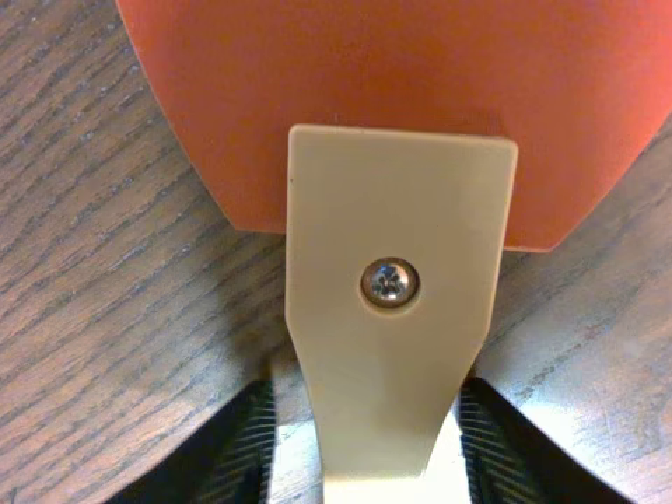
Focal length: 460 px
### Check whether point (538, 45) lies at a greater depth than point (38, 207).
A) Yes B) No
B

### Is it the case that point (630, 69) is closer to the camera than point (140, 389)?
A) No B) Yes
B

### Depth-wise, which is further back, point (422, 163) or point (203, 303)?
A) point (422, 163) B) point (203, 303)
B

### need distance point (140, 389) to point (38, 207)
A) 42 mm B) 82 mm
A

